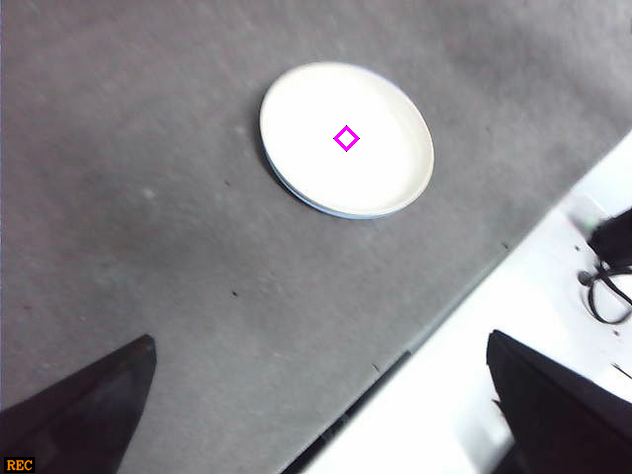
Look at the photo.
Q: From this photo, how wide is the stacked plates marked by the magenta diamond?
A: roughly 20.1 cm
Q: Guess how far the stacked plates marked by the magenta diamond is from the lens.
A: roughly 52.8 cm
